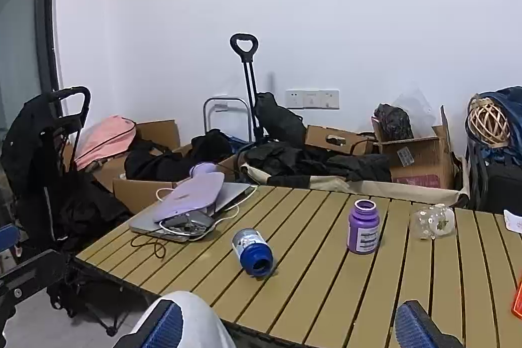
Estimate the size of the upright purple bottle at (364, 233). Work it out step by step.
Real size ~ 10.9 cm
Edges: (363, 254), (366, 199)
Size in pixels = sqrt((366 - 363)**2 + (254 - 199)**2) = 55 px
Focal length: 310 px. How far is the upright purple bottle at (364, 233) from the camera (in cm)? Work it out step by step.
Depth = focal length * real size / size in pixels = 310 * 10.9 / 55 = 61.4 cm
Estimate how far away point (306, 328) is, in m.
0.443
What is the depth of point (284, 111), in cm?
121.2
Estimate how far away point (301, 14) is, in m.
1.150
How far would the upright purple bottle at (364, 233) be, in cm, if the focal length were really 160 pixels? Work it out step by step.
Depth = focal length * real size / size in pixels = 160 * 10.9 / 55 = 31.7 cm
